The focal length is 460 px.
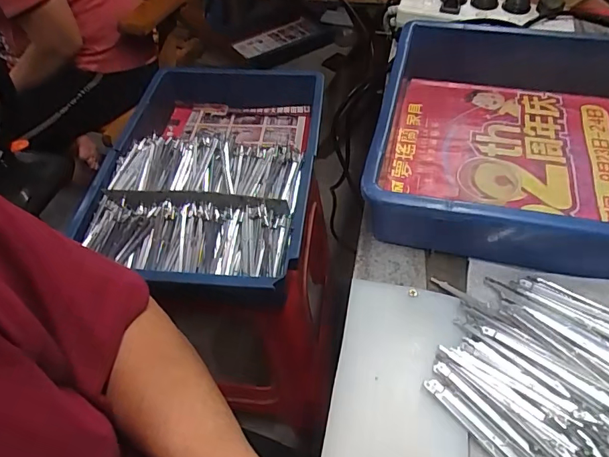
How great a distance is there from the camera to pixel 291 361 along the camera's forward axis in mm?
667

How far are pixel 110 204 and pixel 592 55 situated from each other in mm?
576

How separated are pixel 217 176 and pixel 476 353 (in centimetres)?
40.9

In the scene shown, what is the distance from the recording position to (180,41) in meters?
1.21

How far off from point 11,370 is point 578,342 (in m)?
0.34

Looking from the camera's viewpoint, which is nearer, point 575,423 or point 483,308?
point 575,423

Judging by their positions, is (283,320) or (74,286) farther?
(283,320)

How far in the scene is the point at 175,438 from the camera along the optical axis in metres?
0.27

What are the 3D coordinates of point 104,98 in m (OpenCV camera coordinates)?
(-0.415, -0.270, 0.944)

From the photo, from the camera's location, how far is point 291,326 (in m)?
0.66

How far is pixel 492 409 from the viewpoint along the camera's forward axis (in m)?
0.31

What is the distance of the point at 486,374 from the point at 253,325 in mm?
400

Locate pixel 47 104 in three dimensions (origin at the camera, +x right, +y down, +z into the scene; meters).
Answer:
(-0.506, -0.244, 0.896)

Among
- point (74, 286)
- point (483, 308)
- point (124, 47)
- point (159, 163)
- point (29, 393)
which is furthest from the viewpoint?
point (124, 47)

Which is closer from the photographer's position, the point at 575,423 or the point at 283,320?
the point at 575,423

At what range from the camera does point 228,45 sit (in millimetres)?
1245

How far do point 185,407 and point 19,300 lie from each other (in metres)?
0.12

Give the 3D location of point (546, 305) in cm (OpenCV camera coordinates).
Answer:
(18.4, 5.8, 34.5)

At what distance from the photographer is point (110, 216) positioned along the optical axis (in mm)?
557

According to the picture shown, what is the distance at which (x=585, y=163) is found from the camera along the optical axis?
0.45 m

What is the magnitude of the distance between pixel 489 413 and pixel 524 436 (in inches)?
0.95

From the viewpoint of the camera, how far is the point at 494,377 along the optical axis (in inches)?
12.53

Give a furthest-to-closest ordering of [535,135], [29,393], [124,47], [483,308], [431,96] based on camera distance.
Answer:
[124,47]
[431,96]
[535,135]
[483,308]
[29,393]
